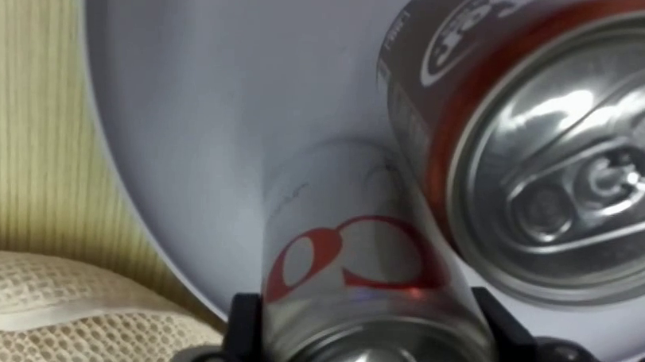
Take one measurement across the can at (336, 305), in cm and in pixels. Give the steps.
Physical size ≈ 5.1 cm
Edges: (262, 318), (465, 283)
Size in the image = √((465 - 262)² + (318 - 283)²) = 206 px
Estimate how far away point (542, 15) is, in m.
0.099
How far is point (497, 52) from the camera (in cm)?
10.2
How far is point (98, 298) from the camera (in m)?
0.215
